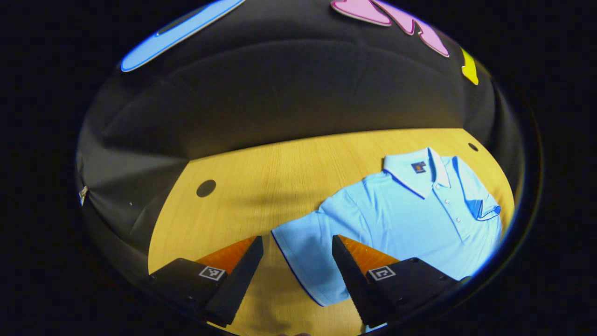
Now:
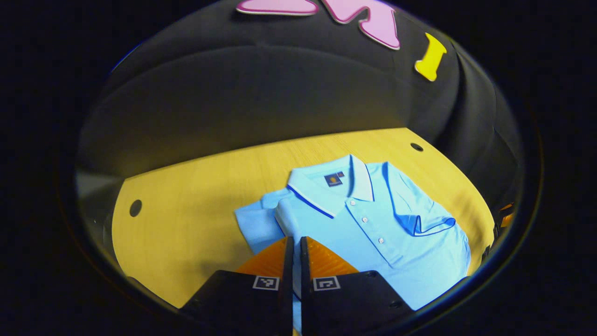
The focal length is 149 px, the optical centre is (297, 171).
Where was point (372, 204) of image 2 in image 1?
[450, 190]
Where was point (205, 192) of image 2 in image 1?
[297, 174]
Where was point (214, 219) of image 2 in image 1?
[312, 199]
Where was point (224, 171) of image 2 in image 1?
[314, 154]
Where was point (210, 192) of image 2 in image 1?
[302, 174]
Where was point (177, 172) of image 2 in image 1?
[256, 155]
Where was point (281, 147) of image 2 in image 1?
[365, 137]
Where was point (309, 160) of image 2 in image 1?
[394, 149]
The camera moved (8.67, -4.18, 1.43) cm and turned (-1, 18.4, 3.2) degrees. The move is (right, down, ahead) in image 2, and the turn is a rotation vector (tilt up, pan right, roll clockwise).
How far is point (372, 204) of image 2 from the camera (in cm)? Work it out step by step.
Same point in image 1: (450, 190)
Lens distortion: too large to triangulate
Estimated depth ≈ 22.3 cm
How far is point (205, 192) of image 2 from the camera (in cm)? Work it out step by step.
Same point in image 1: (297, 174)
Lens distortion: too large to triangulate
Estimated depth ≈ 23.7 cm
